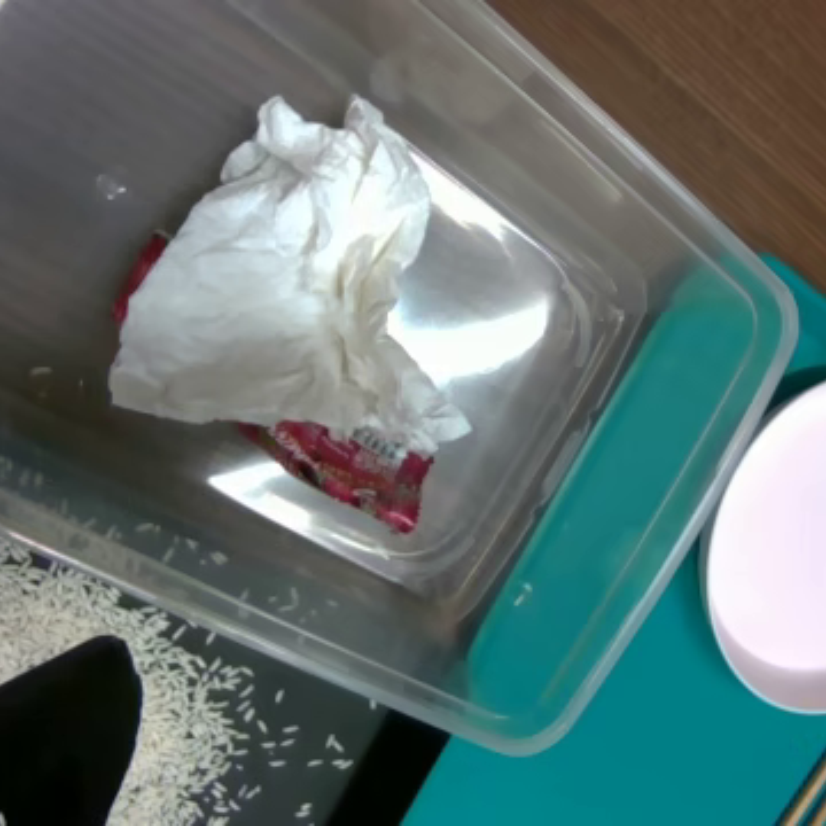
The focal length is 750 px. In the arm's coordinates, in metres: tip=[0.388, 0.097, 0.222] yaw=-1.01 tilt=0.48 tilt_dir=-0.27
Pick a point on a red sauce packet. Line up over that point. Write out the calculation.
Red sauce packet: at (361, 469)
Going straight down, the gripper lands at: (314, 441)
Offset right in the image: about 0.017 m
Offset up in the image: about -0.012 m
Image right, in the arm's axes = (cos(yaw), sin(yaw)) = (cos(-1.01), sin(-1.01)) = (0.532, -0.847)
Image up, in the arm's axes = (-sin(yaw), cos(yaw)) = (0.847, 0.532)
Move = offset right * image right + offset up * image up = 0.017 * (0.532, -0.847) + (-0.012) * (0.847, 0.532) = (-0.001, -0.021) m
Target = tip + move = (0.388, 0.097) + (-0.001, -0.021) = (0.387, 0.076) m
Length of the move = sqrt((-0.001)^2 + (-0.021)^2) = 0.021 m
Lined up before moving (within 0.02 m)? 0.021 >= 0.02, so no
